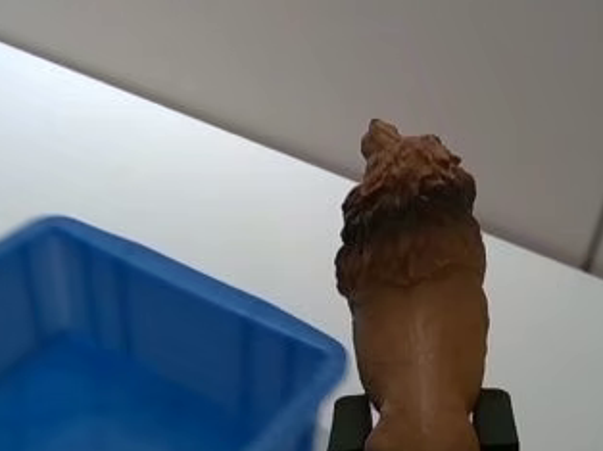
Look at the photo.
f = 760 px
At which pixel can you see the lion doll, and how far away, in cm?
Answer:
(413, 294), 16.2 cm
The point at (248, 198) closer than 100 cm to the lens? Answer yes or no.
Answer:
yes
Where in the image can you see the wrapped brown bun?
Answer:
wrapped brown bun not visible
